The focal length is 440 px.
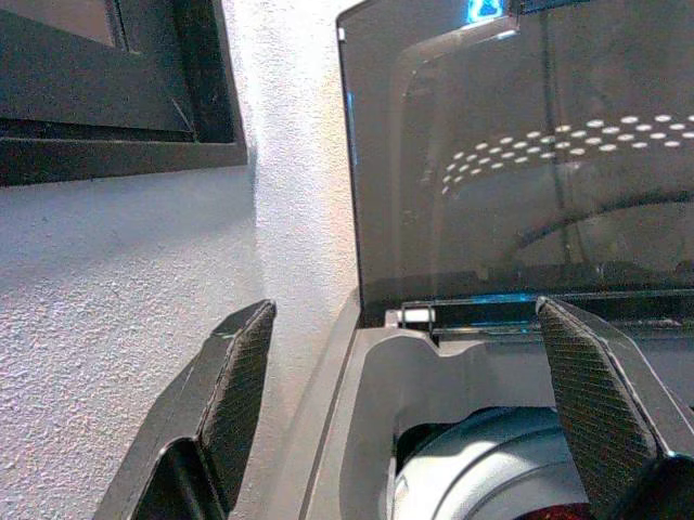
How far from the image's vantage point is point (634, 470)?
69 mm

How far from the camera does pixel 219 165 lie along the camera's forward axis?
18.02 inches

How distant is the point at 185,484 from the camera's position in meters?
0.070

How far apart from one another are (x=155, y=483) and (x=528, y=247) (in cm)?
37.9

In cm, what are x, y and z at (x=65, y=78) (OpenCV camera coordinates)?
(-21.1, -13.4, 32.6)

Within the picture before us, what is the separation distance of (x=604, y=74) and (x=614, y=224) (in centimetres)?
12.3

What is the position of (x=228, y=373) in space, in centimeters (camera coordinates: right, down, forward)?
(-2.2, 2.1, 8.0)

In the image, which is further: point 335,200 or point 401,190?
point 335,200

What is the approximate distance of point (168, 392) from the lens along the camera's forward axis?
0.077 metres

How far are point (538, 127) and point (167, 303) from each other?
343 millimetres

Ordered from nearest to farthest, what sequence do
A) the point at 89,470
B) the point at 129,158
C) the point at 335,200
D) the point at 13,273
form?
the point at 13,273
the point at 89,470
the point at 129,158
the point at 335,200

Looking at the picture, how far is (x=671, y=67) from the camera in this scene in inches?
13.05

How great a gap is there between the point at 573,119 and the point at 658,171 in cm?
8.2

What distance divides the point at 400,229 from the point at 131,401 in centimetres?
25.5

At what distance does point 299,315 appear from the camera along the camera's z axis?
623 millimetres

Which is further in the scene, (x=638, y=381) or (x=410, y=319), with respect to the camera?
(x=410, y=319)

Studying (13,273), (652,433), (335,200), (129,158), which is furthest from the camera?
(335,200)

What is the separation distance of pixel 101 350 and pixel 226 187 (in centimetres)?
23.7

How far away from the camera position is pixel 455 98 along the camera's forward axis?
0.365m

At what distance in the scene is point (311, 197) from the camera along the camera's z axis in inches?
22.75

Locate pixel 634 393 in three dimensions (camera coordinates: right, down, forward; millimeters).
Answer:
(48, 23, 73)

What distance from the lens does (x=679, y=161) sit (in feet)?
1.147

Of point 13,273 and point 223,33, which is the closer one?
point 13,273
